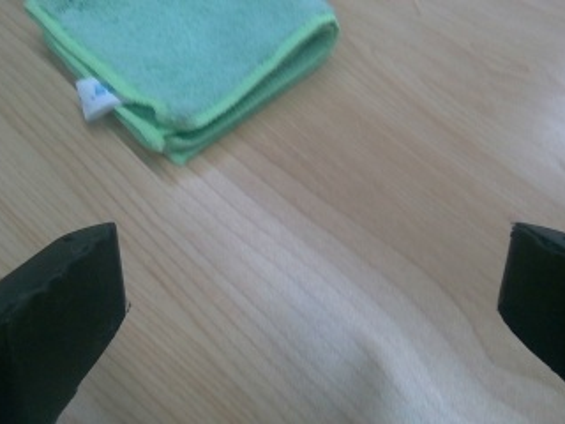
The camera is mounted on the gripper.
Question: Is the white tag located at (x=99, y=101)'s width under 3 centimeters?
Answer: yes

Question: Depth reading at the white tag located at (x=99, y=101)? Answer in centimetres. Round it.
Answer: 18

